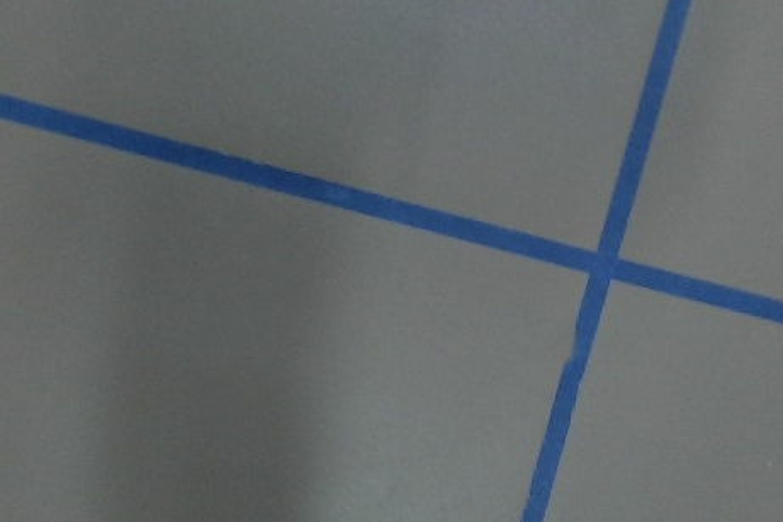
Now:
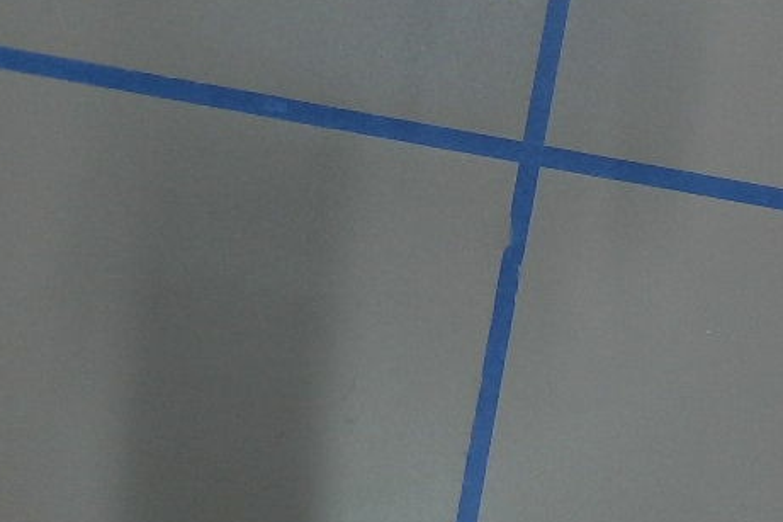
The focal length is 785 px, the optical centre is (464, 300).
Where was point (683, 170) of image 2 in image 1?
[760, 295]
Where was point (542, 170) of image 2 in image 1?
[613, 283]
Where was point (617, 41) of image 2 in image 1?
[705, 154]
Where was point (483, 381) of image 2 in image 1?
[530, 498]
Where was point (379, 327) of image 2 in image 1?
[428, 433]
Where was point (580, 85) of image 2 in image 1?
[661, 198]
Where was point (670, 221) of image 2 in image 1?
[741, 348]
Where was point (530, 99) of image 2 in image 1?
[608, 208]
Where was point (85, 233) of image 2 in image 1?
[126, 312]
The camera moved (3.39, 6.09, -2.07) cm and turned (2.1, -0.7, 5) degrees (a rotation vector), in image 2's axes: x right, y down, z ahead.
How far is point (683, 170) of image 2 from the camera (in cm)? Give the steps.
Match in image 1: (760, 295)
Lens distortion: small
Corrected for the turn = (760, 295) rotated by (-2.1, 0.7, -5) degrees = (771, 297)
Parallax in y = 297 - 170 = 127 px
Pixels from centre = 297 - 300 = -3 px
Depth = (focal length × move down - pixels from centre × move ahead) / parallax = (785 × 6.09 - (-3) × (-2.07)) / 127 = (4780.65 - 6.21) / 127 = 4774.44 / 127 = 37.6 cm
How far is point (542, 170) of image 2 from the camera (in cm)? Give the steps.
Match in image 1: (613, 283)
Lens distortion: small
Corrected for the turn = (613, 283) rotated by (-2.1, 0.7, -5) degrees = (622, 298)
Parallax in y = 298 - 170 = 128 px
Pixels from centre = 298 - 300 = -2 px
Depth = (focal length × move down - pixels from centre × move ahead) / parallax = (785 × 6.09 - (-2) × (-2.07)) / 128 = (4780.65 - 4.14) / 128 = 4776.51 / 128 = 37.3 cm
